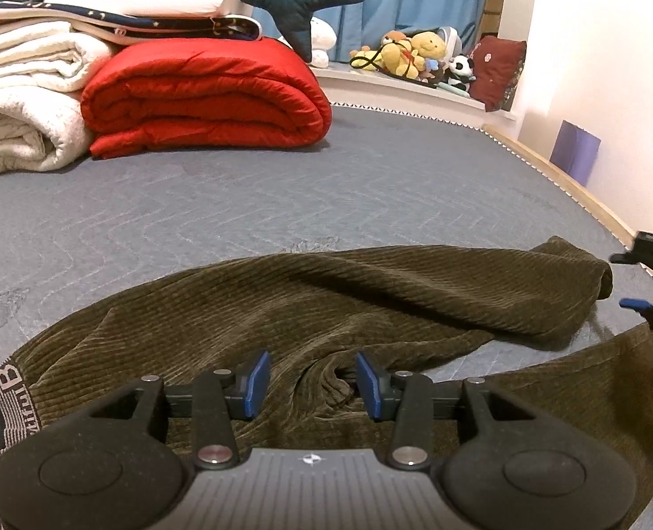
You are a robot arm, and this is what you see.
(1) Is the spot at (182,133) nearer to the camera than the spot at (497,104), or the other way round?
[A] the spot at (497,104)
[B] the spot at (182,133)
Solution: [B]
(2) Estimate, in the real 3D scene, the distance from the spot at (478,33) to the spot at (269,1).
[A] 306.7 centimetres
[B] 630.6 centimetres
[C] 149.2 centimetres
[D] 72.6 centimetres
Solution: [C]
(3) Depth estimate for the spot at (269,1), please.
[A] 65.4 centimetres
[B] 126.9 centimetres
Solution: [A]
(4) need distance the spot at (587,355) to the spot at (182,133)
[A] 86.2 centimetres
[B] 163.5 centimetres
[C] 24.0 centimetres
[D] 45.5 centimetres
Solution: [A]
(5) Is it the case that the spot at (587,355) is closer to the camera than the spot at (187,46)?
[A] No
[B] Yes
Solution: [B]
